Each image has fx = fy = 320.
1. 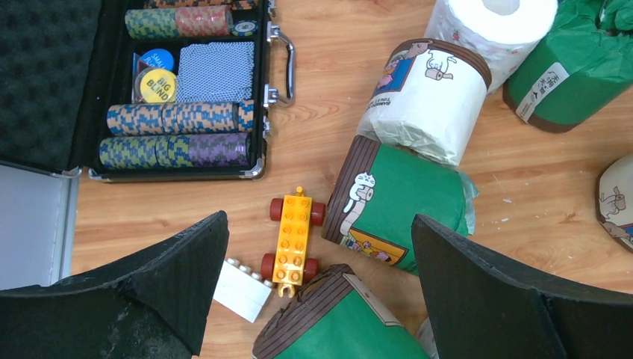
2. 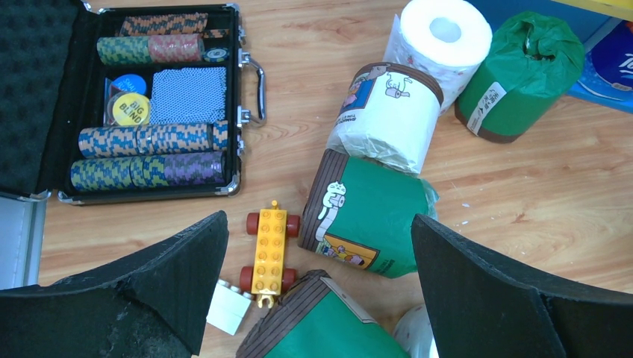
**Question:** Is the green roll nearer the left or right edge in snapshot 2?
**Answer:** Right.

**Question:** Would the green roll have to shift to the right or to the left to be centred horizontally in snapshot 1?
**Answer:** Left.

